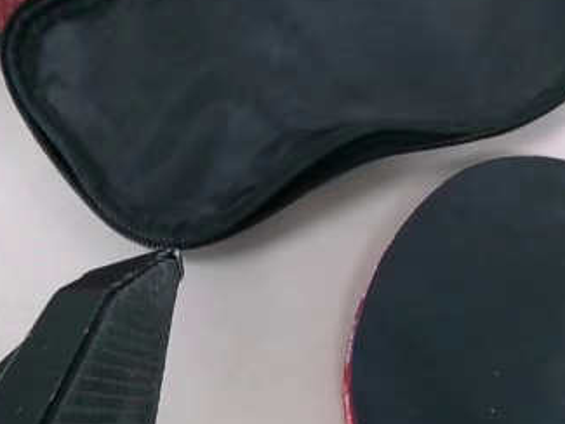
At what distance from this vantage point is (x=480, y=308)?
250 millimetres

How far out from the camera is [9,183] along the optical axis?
0.25 metres

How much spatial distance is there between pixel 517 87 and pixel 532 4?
0.05 meters

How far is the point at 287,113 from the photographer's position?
0.905ft

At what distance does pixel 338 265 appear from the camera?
0.844ft

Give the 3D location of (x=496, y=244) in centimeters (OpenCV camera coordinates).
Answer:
(8.3, 1.3, 26.3)

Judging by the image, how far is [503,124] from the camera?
0.957 ft

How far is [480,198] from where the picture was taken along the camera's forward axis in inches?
10.68

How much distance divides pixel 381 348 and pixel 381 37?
0.14 m

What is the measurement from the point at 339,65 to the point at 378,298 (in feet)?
0.34

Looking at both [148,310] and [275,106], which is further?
[275,106]

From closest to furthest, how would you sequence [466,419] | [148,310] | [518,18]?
[148,310] < [466,419] < [518,18]

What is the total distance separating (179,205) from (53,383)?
0.614 feet

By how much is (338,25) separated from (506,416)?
0.17 metres

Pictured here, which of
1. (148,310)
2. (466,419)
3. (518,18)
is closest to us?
(148,310)

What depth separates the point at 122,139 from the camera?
10.21 inches

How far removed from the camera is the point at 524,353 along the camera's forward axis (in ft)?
0.80

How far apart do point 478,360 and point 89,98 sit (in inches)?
6.81

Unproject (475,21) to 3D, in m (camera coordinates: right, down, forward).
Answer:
(0.090, -0.088, 0.312)

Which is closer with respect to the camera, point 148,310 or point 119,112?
point 148,310

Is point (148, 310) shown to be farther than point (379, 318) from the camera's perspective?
No

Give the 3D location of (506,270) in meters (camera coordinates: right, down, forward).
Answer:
(0.086, 0.022, 0.258)

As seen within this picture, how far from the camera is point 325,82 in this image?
28.5cm
